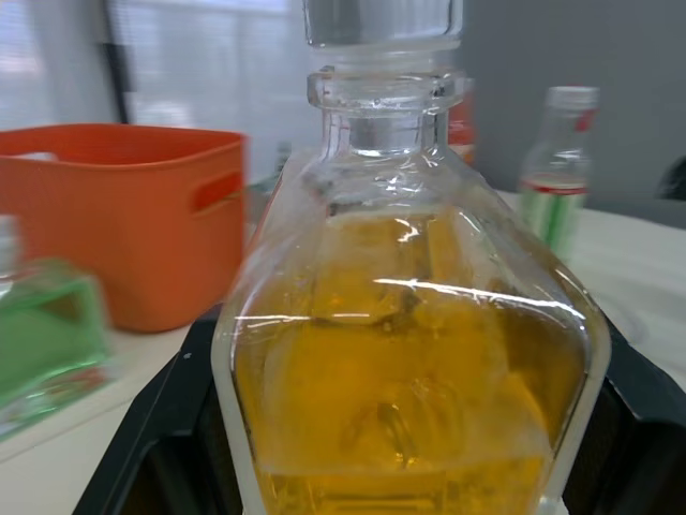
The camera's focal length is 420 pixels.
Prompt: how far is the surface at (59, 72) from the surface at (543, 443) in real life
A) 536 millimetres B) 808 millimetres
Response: B

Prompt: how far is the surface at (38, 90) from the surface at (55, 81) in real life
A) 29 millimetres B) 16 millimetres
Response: A

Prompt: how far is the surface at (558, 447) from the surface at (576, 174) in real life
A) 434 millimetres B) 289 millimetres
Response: A

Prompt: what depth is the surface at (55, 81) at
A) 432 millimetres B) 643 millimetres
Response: B

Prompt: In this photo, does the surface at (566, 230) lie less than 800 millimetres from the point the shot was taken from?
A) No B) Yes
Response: B

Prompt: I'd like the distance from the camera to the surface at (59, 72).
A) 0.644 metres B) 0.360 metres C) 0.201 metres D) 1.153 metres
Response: A

